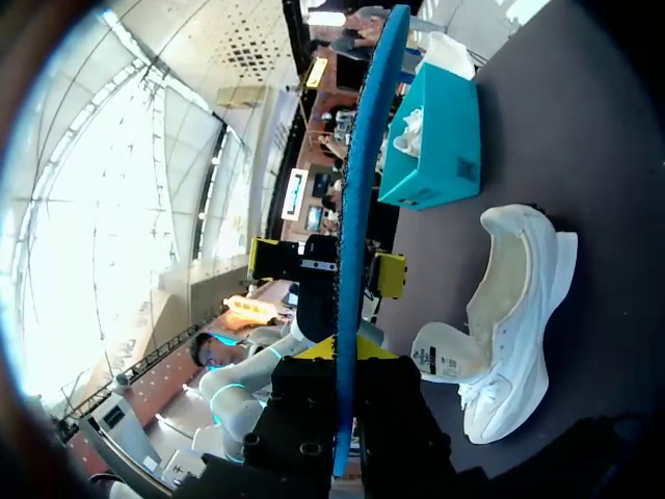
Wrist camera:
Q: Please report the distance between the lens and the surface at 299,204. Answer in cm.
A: Around 700.7 cm.
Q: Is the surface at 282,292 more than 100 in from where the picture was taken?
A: Yes.
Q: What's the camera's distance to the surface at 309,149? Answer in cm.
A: Around 668.0 cm.
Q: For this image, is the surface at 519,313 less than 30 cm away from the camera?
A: Yes.
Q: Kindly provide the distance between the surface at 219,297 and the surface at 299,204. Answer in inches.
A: Around 157.3 in.
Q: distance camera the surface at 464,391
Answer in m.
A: Around 0.192 m.
